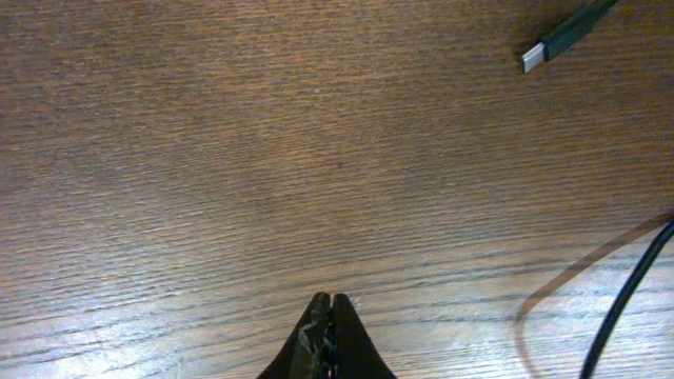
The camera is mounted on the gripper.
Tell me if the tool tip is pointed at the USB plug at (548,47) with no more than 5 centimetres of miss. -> Nope.
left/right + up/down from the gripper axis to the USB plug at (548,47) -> Right 6.9 centimetres / up 6.5 centimetres.
